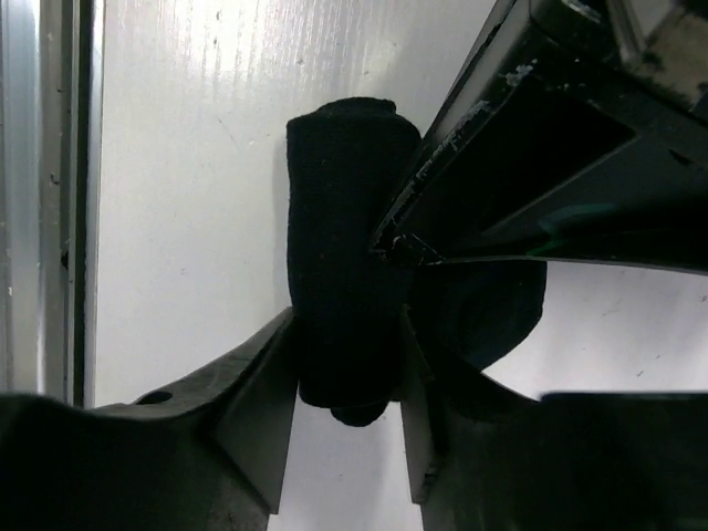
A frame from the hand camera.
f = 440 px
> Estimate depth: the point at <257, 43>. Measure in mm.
Approx. 138 mm
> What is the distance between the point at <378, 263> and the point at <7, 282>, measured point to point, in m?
Approx. 0.127 m
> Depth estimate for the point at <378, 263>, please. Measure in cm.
Approx. 12.9 cm
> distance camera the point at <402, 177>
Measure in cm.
Approx. 11.8 cm
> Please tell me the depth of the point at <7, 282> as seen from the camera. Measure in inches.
Approx. 5.8 in
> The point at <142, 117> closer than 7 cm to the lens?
Nope
